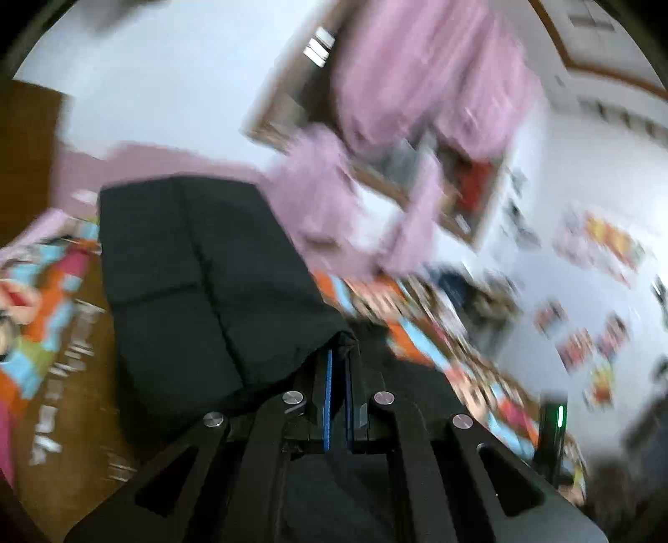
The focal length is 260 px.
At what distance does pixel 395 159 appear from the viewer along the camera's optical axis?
4.267 ft

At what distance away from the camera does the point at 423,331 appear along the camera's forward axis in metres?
1.03

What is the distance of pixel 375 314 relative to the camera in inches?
40.51

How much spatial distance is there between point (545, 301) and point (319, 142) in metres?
2.41

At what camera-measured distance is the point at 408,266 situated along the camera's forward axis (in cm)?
146.1

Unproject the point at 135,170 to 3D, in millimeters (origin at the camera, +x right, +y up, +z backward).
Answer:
(-802, 445, -724)

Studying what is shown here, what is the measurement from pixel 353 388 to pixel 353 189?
1.17 m

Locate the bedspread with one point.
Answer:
[54,334]

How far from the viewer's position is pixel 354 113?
96.6 centimetres

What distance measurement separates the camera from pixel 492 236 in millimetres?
1881

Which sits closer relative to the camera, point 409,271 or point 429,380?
point 429,380

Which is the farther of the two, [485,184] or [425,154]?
[485,184]

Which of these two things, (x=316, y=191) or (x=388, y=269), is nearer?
(x=316, y=191)

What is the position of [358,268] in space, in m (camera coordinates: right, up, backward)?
(0.130, 0.070, -1.431)

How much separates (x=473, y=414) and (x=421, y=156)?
1.30 metres

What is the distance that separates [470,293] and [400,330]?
2.634 ft

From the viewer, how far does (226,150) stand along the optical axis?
0.87 meters

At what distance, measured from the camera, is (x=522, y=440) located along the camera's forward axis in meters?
0.54
